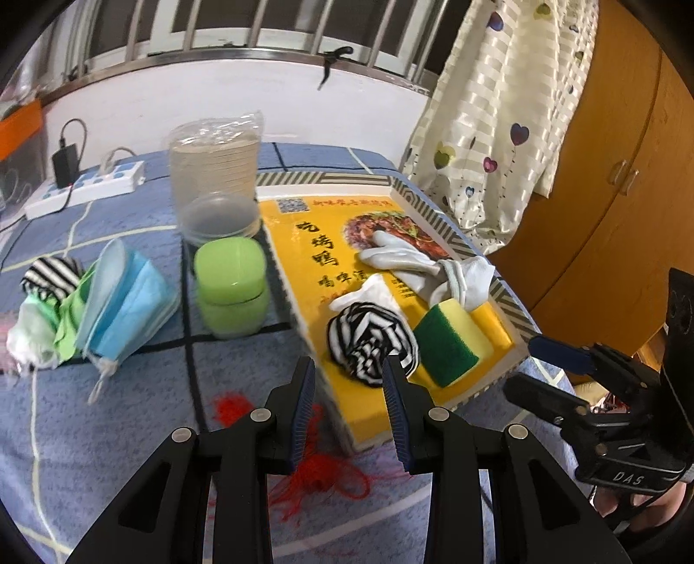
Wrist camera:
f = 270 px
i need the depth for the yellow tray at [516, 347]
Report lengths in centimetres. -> roughly 24.9 cm
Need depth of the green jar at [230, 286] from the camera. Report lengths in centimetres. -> roughly 15.4 cm
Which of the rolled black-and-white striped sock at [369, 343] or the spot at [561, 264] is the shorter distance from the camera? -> the rolled black-and-white striped sock at [369, 343]
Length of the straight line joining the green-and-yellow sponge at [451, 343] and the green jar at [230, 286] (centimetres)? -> roughly 15.6 cm
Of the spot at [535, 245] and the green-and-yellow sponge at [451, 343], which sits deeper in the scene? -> the spot at [535, 245]
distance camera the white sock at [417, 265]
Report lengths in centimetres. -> roughly 25.1 cm
